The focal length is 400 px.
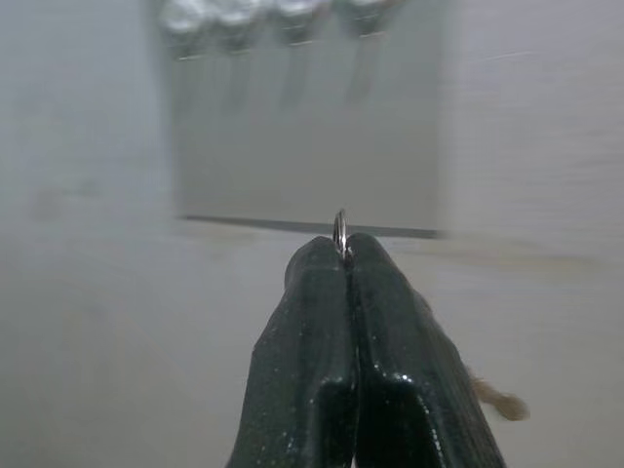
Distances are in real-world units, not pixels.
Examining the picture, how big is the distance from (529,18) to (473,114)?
0.077 metres

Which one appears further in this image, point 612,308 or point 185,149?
point 185,149

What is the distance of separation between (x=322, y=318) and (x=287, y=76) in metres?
0.358

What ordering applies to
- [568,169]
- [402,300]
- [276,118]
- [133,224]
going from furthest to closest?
[133,224]
[276,118]
[568,169]
[402,300]

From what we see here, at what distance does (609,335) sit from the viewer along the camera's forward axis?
0.324 meters

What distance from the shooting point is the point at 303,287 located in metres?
0.071

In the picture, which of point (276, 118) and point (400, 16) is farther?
point (276, 118)

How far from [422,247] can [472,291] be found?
0.195 ft

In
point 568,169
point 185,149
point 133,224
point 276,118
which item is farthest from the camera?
point 133,224

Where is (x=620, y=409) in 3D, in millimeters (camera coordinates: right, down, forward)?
(262, 154, 334)

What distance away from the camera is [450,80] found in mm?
325

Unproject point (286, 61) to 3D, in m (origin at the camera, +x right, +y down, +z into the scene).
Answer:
(-0.025, -0.161, 0.378)

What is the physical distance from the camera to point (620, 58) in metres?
0.281

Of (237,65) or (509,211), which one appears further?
(237,65)

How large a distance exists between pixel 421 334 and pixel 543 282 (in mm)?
327

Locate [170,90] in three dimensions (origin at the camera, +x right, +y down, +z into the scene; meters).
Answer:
(-0.160, -0.157, 0.444)

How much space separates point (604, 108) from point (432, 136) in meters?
0.123

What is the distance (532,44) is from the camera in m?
0.298

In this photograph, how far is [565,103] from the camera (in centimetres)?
29.9

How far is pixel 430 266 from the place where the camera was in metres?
0.369

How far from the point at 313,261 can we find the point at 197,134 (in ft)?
1.321

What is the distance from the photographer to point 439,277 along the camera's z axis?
36.9 cm

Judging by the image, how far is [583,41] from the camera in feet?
0.940
